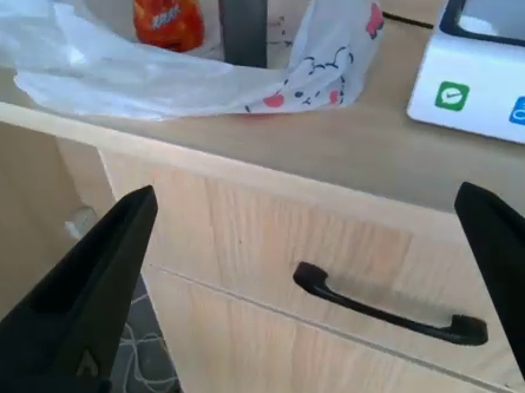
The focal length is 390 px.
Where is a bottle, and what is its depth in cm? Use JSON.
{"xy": [168, 19], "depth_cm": 33.4}
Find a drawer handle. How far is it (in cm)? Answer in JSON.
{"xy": [464, 332], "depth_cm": 26.8}
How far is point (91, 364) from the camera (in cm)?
7.7
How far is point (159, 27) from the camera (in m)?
0.336
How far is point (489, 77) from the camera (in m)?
0.245
